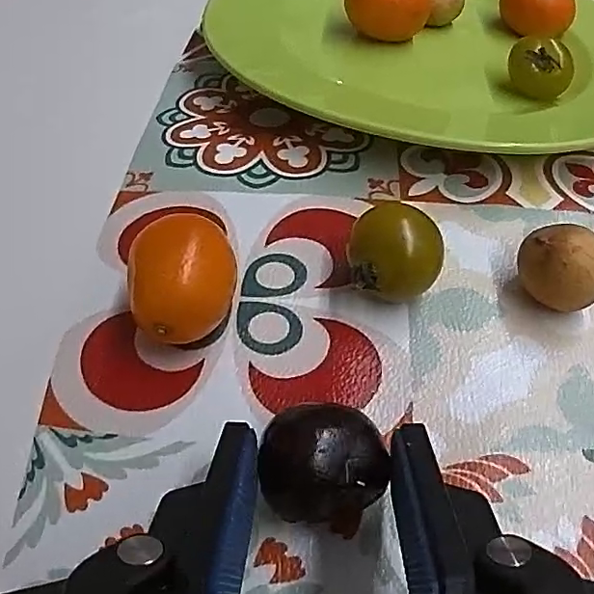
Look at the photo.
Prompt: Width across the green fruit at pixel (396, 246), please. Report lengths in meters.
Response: Just about 0.027 m.

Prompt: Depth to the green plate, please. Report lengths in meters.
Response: I'd say 0.261 m.

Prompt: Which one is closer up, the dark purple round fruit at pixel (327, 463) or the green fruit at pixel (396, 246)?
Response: I'd say the dark purple round fruit.

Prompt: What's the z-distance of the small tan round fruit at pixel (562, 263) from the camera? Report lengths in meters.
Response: Roughly 0.158 m.

